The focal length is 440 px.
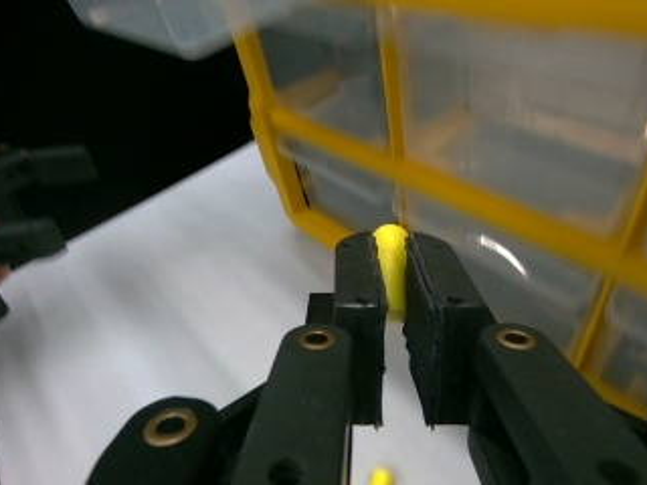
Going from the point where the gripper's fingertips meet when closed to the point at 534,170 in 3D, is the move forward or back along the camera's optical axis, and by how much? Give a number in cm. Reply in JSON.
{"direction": "forward", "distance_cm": 6.8}

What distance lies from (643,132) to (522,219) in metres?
0.062

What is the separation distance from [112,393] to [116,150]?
1.123 m

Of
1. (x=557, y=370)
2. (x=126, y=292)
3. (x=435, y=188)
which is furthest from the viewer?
(x=126, y=292)

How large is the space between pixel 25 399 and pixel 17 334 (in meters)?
0.073

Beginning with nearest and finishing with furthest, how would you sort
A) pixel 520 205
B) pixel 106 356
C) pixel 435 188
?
pixel 520 205
pixel 435 188
pixel 106 356

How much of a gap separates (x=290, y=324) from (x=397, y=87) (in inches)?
7.32

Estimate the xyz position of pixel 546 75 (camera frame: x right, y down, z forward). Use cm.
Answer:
(8.0, -6.0, 15.2)

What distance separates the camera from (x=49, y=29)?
1069mm

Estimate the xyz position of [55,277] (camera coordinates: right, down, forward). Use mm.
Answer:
(-246, 33, 420)

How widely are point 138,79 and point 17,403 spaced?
1.109 meters

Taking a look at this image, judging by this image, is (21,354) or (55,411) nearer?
(55,411)

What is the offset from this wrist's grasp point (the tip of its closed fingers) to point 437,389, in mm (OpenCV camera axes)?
(5, 20, -33)

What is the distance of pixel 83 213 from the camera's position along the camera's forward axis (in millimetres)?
1319

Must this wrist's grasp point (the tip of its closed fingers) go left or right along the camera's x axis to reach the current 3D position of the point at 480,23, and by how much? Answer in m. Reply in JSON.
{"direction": "right", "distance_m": 0.041}

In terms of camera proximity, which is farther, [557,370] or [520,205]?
[520,205]

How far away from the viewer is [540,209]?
0.610 feet

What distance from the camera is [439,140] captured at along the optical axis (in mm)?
213

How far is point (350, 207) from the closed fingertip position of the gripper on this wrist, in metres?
0.215

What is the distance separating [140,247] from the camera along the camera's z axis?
428 millimetres

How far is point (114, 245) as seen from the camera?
0.438 metres

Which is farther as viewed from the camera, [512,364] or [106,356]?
[106,356]

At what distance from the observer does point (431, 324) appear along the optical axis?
7.7 cm

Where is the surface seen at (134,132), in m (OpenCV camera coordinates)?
(-0.538, -0.316, 1.292)

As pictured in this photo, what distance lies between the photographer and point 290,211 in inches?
14.85

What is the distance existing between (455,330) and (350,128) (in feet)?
0.675

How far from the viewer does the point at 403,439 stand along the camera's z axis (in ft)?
0.814
